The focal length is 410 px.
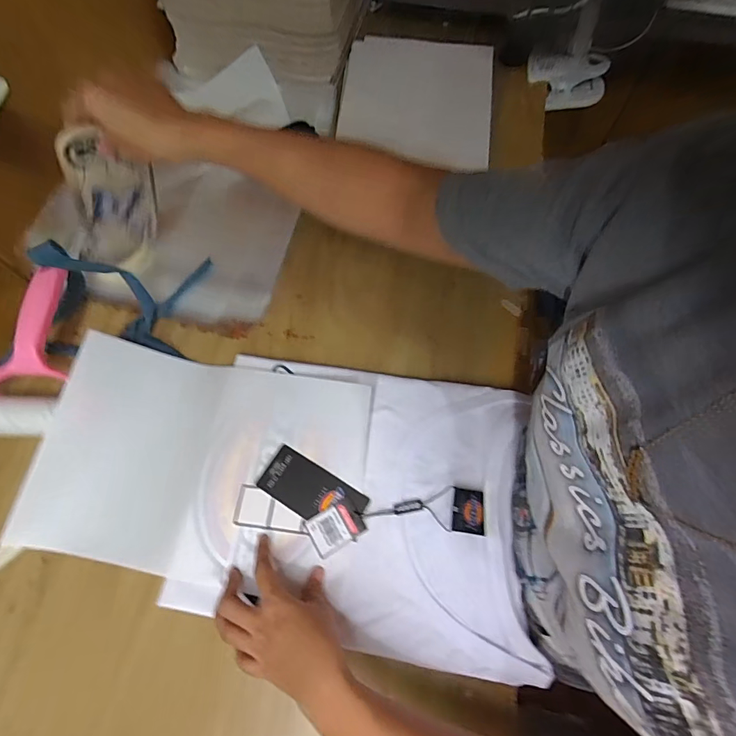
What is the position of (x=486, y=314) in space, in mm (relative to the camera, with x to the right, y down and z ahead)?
(146, -66, 508)

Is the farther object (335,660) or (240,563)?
(240,563)

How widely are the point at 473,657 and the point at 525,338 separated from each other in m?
0.335

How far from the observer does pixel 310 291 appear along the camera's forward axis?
1.696 feet

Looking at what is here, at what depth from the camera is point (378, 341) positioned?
502mm

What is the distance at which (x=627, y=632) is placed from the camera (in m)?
0.208

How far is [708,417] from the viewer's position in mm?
186

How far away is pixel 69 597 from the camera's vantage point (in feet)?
1.285

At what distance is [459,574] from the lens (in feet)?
1.238

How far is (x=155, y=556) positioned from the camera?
39.7 centimetres

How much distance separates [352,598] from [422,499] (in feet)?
0.363

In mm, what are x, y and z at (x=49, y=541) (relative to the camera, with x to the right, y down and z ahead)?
(-306, 167, 396)

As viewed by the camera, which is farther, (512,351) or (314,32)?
(314,32)

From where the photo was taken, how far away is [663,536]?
0.209 meters

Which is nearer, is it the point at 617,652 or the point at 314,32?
the point at 617,652

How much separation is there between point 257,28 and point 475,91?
374 millimetres

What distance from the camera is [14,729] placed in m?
0.353

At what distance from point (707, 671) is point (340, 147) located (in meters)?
0.394

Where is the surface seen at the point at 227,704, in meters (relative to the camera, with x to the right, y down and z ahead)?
(-0.121, 0.288, 0.354)

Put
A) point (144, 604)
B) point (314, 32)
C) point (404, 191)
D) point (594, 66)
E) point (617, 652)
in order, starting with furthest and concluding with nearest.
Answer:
1. point (594, 66)
2. point (314, 32)
3. point (144, 604)
4. point (404, 191)
5. point (617, 652)

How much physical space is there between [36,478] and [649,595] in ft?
1.661

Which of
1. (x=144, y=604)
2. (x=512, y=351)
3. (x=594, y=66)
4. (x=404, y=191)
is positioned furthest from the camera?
(x=594, y=66)

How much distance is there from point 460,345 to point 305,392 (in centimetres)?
19.6
